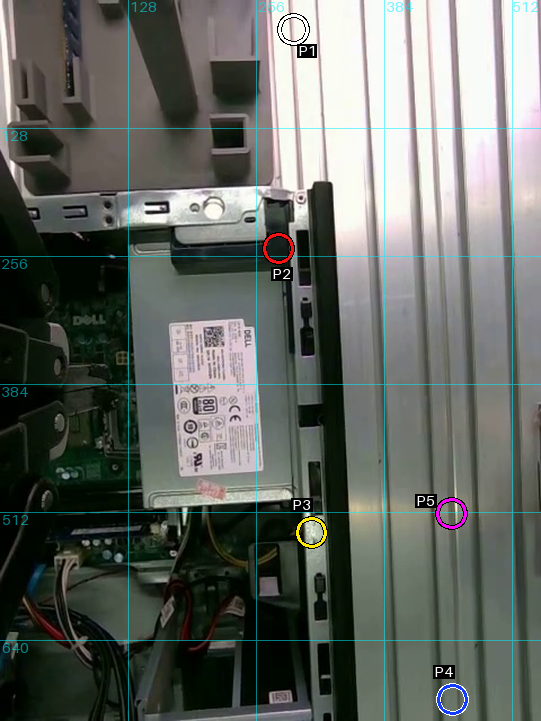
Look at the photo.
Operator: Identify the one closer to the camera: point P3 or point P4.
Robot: Going with point P3.
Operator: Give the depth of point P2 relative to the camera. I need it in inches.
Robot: Estimated at 8.5 in.
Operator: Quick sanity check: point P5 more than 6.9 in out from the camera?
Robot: Yes
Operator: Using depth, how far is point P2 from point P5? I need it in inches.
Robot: Roughly 11.9 in in a straight line.
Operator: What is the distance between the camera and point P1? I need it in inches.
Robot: 15.0 in, roughly.
